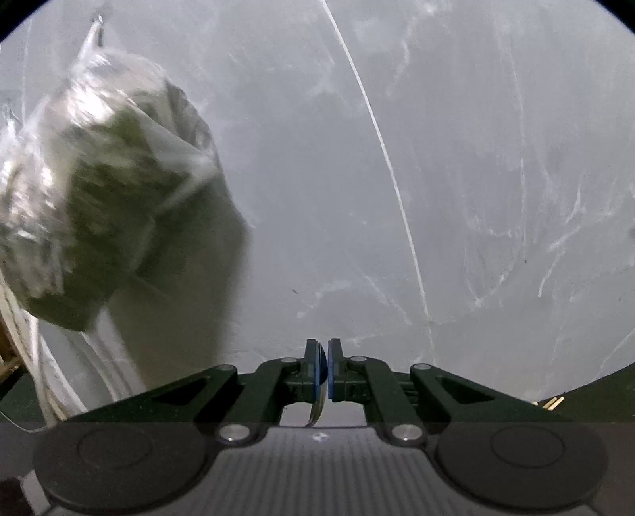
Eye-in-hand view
> Say which is more distant from the camera: the surface at <310, 334> or the surface at <377, 103>.
(A) the surface at <377, 103> (B) the surface at <310, 334>
(B) the surface at <310, 334>
> Say which is more distant from the camera: the surface at <459, 339> or the surface at <197, 151>.
(A) the surface at <197, 151> (B) the surface at <459, 339>
(B) the surface at <459, 339>
> Say which is more distant from the camera: the surface at <557, 199> or the surface at <264, 296>.
(A) the surface at <264, 296> (B) the surface at <557, 199>
(A) the surface at <264, 296>
> distance camera the surface at <235, 211>
(A) 45.2 centimetres (B) 25.6 centimetres (C) 14.5 centimetres
(B) 25.6 centimetres
